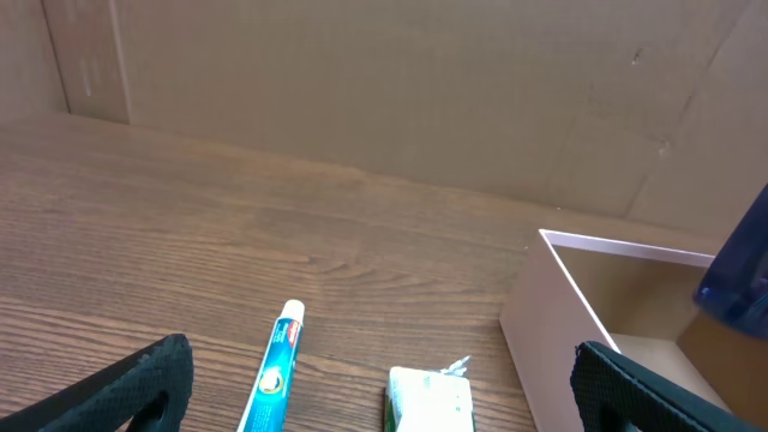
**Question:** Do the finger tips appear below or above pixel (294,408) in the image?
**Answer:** above

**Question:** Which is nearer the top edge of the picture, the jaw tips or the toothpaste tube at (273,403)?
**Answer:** the jaw tips

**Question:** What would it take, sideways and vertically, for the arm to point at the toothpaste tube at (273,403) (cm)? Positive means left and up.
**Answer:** (6.9, -13.8)

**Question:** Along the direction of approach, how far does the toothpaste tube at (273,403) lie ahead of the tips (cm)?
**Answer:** 9.5

